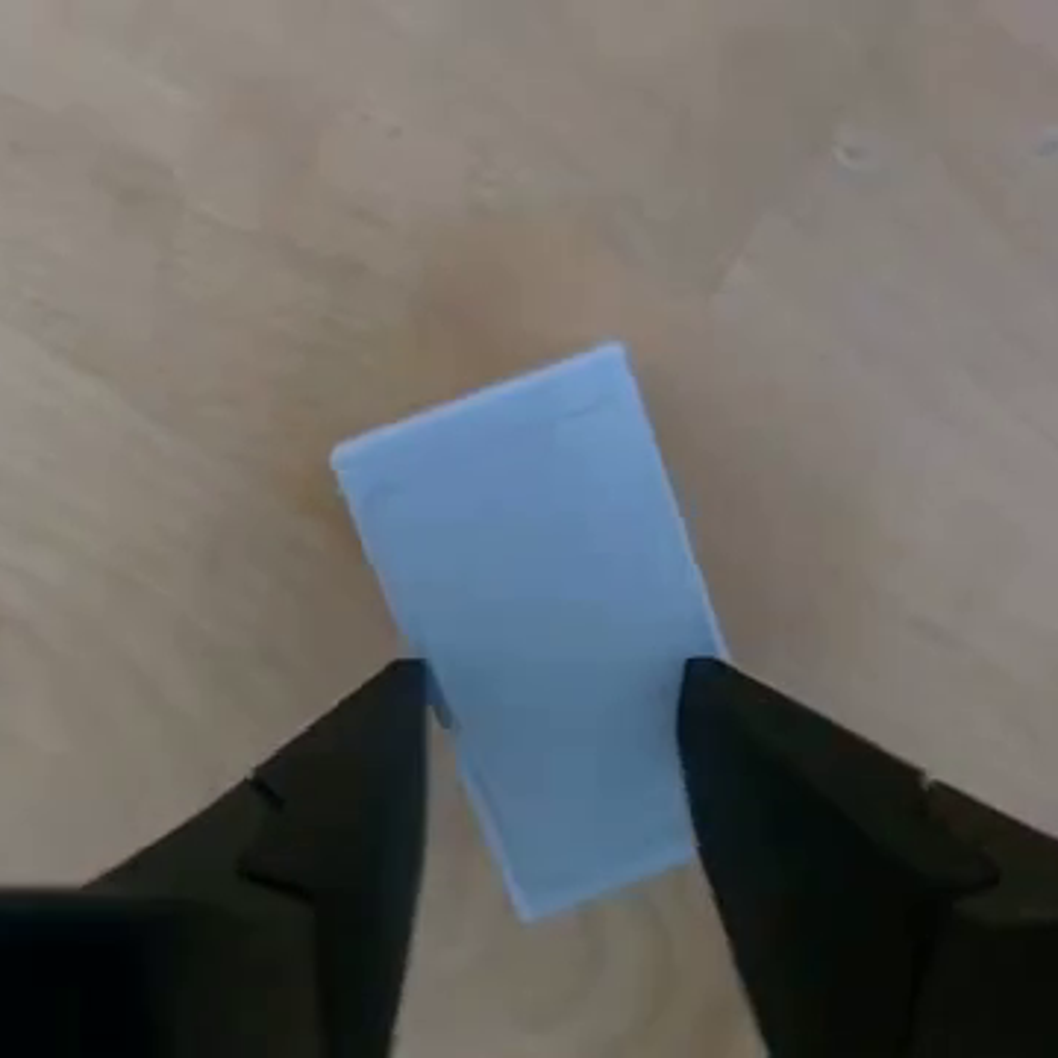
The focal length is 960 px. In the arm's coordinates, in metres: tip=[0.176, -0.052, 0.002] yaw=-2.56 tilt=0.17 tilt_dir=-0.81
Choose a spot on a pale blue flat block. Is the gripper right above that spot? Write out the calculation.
Pale blue flat block: pixel (539, 615)
Where the gripper would land: (552, 698)
Error right in the picture ≈ -0.002 m
Error up in the picture ≈ 0.011 m
Picture right, in the arm's axes = (cos(yaw), sin(yaw)) = (cos(-2.56), sin(-2.56)) = (-0.836, -0.549)
Picture up, in the arm's axes = (-sin(yaw), cos(yaw)) = (0.549, -0.836)
Move = error right × picture right + error up × picture up = -0.002 × (-0.836, -0.549) + 0.011 × (0.549, -0.836) = (0.008, -0.008) m
Target = tip + move = (0.176, -0.052) + (0.008, -0.008) = (0.184, -0.060) m
Length of the move = √(0.008² + (-0.008)²) = 0.011 m
Lined up (within 0.02 m)? 0.011 < 0.02, so yes
